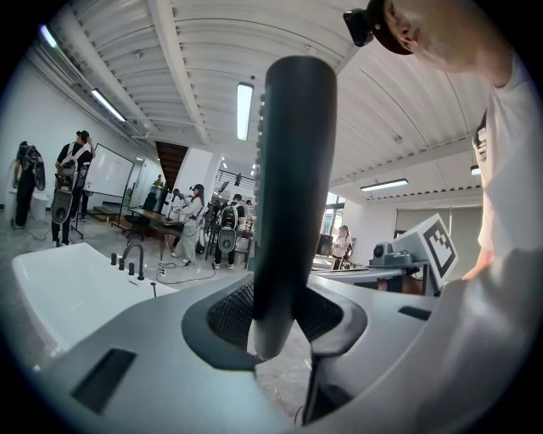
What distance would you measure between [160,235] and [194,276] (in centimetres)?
181.0

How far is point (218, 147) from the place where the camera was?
3.036 m

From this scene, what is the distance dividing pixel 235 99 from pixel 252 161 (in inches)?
68.12

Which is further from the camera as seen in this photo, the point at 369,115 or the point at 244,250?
the point at 244,250

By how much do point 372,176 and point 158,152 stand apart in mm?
6236

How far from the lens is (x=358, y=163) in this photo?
237.6 centimetres

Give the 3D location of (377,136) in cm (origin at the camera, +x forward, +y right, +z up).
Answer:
(149.4, 167.5, 119.7)

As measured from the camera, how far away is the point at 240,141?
2815mm

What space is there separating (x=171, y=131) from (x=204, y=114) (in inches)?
62.62

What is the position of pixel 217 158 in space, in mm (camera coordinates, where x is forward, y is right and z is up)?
(3038, -1403, 1396)

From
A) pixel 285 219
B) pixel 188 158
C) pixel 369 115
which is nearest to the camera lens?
pixel 285 219

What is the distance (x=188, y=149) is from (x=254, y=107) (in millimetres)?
2466

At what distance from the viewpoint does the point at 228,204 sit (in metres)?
2.375

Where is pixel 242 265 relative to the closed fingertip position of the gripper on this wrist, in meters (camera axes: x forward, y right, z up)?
(2.854, -0.732, -1.257)

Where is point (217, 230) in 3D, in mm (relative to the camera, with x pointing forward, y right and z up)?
(2838, -1261, -412)

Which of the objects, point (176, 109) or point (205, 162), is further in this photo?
point (205, 162)

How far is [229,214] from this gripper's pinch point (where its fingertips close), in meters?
2.309

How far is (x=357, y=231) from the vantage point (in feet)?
14.480

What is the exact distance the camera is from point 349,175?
2.981 meters

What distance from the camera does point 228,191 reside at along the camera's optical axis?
19.093ft

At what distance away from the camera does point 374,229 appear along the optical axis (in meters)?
3.794

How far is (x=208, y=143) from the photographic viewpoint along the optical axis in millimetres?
2930

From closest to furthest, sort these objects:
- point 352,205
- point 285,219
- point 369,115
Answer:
point 285,219 < point 369,115 < point 352,205

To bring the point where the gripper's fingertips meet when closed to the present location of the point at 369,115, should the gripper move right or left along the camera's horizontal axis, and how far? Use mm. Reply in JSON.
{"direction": "right", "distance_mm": 1315}

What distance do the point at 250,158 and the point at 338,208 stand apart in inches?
155.41

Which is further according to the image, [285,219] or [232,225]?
[232,225]

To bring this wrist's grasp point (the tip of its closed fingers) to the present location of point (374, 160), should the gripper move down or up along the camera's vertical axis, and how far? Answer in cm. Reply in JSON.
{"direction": "up", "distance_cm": 110.4}
